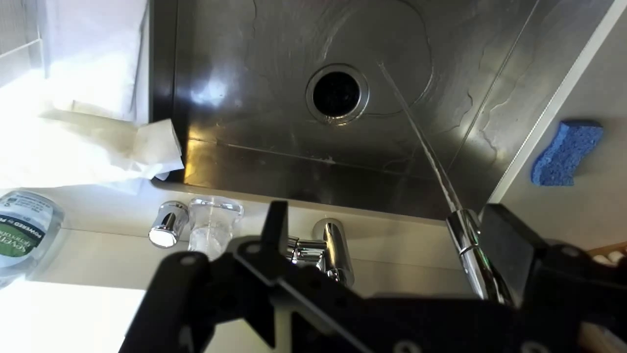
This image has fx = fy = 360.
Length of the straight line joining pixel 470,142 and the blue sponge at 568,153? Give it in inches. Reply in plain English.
About 8.1 inches, straight-line.
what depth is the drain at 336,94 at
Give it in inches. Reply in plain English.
26.0 inches, roughly.
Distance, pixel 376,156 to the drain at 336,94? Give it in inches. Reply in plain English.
I get 6.3 inches.
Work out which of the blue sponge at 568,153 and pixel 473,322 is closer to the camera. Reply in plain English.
Pixel 473,322.
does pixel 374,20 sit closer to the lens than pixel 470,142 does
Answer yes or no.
yes
